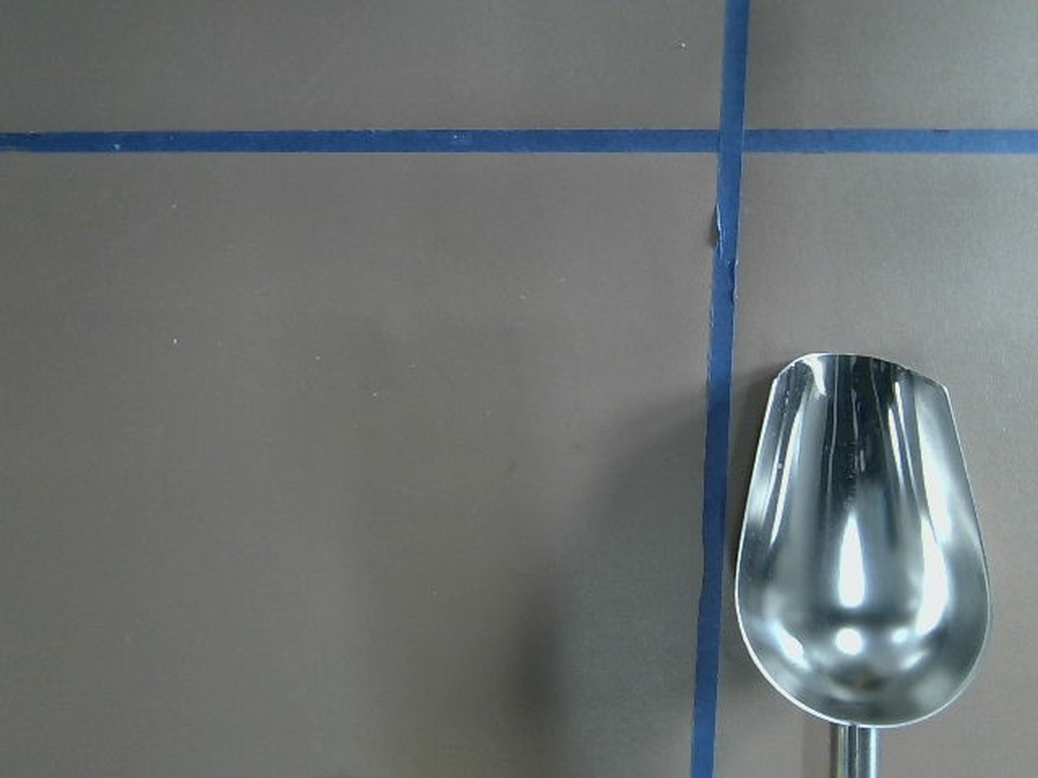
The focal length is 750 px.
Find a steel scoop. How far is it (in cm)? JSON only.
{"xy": [860, 550], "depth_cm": 31.3}
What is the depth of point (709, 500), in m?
0.336
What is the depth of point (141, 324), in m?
0.359
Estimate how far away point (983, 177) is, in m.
0.317
